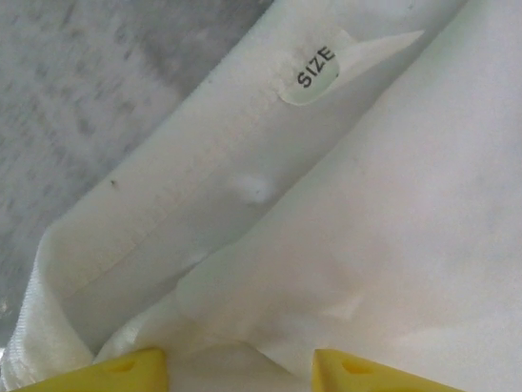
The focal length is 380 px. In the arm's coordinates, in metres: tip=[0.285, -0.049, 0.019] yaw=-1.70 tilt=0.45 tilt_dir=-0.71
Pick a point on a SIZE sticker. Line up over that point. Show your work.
SIZE sticker: at (315, 69)
Going straight down, the gripper lands at: (235, 367)
Offset right in the image ≈ 0.022 m
Offset up in the image ≈ 0.074 m
Image right, in the arm's axes = (cos(yaw), sin(yaw)) = (cos(-1.70), sin(-1.70)) = (-0.129, -0.992)
Image up, in the arm's axes = (-sin(yaw), cos(yaw)) = (0.992, -0.129)
Move = offset right * image right + offset up * image up = 0.022 * (-0.129, -0.992) + 0.074 * (0.992, -0.129) = (0.071, -0.031) m
Target = tip + move = (0.285, -0.049) + (0.071, -0.031) = (0.356, -0.080) m
Distance to move = sqrt(0.071^2 + (-0.031)^2) = 0.077 m
Already lined up (within 0.02 m)? 0.077 >= 0.02, so no
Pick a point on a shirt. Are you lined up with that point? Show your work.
Shirt: at (210, 191)
Going straight down, the gripper lands at: (235, 367)
Offset right in the image ≈ -0.006 m
Offset up in the image ≈ 0.044 m
Image right, in the arm's axes = (cos(yaw), sin(yaw)) = (cos(-1.70), sin(-1.70)) = (-0.129, -0.992)
Image up, in the arm's axes = (-sin(yaw), cos(yaw)) = (0.992, -0.129)
Move = offset right * image right + offset up * image up = -0.006 * (-0.129, -0.992) + 0.044 * (0.992, -0.129) = (0.044, 0.000) m
Target = tip + move = (0.285, -0.049) + (0.044, 0.000) = (0.329, -0.049) m
Distance to move = sqrt(0.044^2 + 0.000^2) = 0.044 m
Lined up (within 0.02 m)? 0.044 >= 0.02, so no
